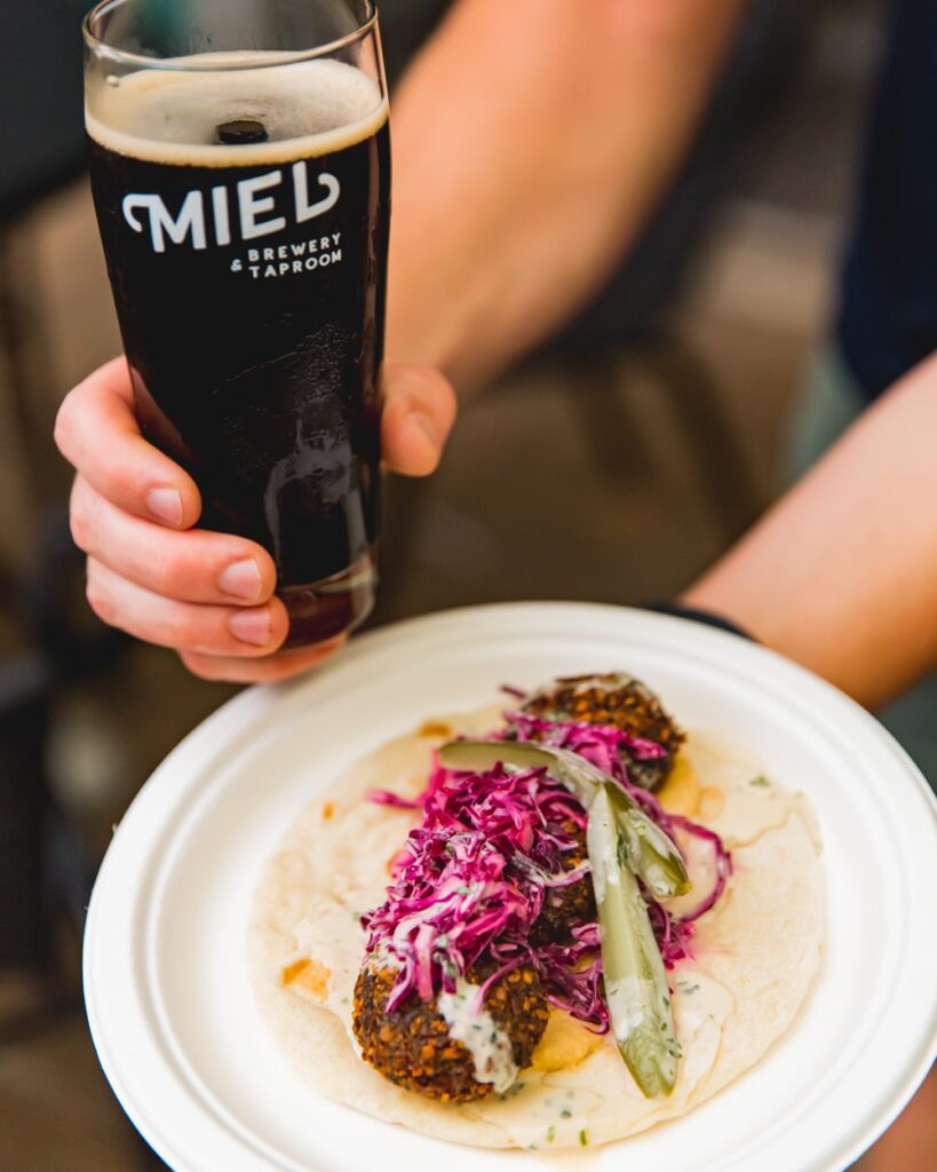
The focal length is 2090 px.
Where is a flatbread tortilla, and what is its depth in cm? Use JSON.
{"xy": [571, 1060], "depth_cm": 54.7}
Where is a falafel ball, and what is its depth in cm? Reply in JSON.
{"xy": [429, 1036], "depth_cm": 52.5}
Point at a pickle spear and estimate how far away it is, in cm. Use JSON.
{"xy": [630, 960], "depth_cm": 55.0}
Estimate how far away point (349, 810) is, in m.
0.630
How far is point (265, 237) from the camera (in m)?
0.527
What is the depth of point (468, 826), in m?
0.577
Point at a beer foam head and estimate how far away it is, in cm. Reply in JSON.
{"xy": [231, 97], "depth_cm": 52.7}
